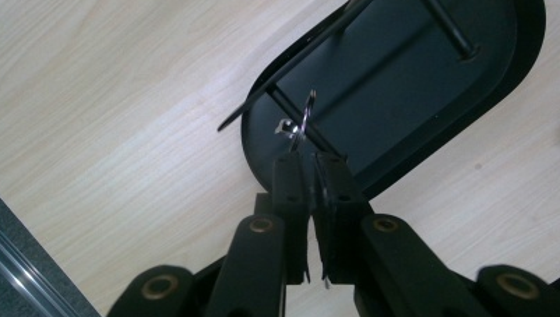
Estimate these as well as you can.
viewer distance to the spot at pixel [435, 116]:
29.8 centimeters
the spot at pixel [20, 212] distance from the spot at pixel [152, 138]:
15.8 centimeters
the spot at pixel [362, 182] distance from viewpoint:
30.4 centimeters
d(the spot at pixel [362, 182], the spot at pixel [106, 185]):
25.6 centimeters
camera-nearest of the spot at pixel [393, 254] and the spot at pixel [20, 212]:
the spot at pixel [393, 254]
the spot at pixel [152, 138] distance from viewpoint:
29.7 centimeters
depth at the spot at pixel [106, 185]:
30.1 centimeters
